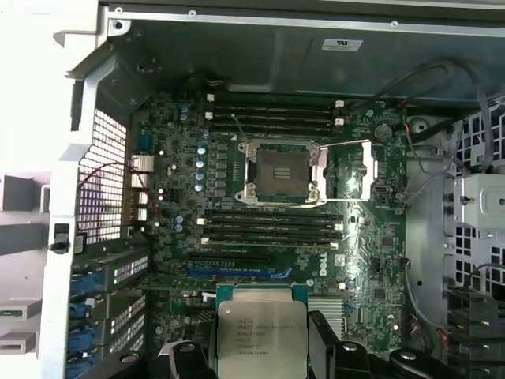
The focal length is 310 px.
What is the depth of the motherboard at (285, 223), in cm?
34.6
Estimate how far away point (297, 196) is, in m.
0.351
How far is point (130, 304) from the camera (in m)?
0.289
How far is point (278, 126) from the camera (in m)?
0.355
